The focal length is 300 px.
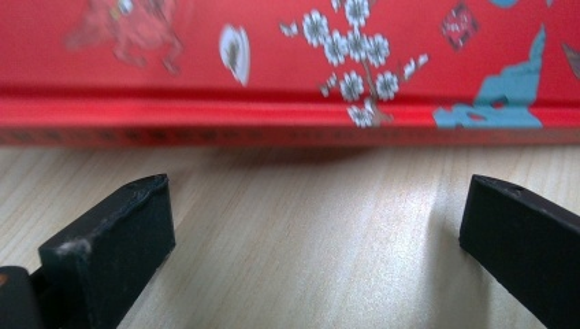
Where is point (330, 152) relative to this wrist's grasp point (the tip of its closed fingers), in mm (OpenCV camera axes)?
(5, -12, -5)

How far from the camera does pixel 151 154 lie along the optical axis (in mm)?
109

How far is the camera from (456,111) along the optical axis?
0.09 m

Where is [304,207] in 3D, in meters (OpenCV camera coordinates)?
(0.005, 0.014, 0.100)

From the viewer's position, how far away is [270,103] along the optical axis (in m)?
0.08

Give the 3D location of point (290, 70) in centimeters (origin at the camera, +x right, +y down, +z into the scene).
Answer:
(0.0, -2.6, 8.2)

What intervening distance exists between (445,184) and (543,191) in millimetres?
34

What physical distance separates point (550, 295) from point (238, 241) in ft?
0.26

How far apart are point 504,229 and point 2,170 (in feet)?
0.53

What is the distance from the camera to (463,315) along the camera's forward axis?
0.276 feet

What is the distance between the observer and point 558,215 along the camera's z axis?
6.1 cm

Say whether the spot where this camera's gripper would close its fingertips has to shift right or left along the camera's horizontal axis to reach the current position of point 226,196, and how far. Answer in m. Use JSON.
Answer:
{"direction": "left", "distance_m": 0.031}

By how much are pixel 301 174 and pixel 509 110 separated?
69 millimetres

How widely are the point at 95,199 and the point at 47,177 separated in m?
0.02

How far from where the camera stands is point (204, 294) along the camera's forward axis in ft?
0.29

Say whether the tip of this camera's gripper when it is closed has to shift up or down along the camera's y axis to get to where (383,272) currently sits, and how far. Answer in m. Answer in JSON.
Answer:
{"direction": "down", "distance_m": 0.025}

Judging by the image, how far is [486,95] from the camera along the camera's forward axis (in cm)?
9.2

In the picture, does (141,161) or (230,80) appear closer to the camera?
(230,80)

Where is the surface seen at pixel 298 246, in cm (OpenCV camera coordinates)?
(0.3, 2.6, 9.4)

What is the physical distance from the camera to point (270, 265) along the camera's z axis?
0.300 ft

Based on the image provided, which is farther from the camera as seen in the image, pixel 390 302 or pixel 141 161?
pixel 141 161

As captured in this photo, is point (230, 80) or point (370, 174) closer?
point (230, 80)

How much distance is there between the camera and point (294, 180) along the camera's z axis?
0.341 ft

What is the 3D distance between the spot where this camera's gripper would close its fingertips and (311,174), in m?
0.01
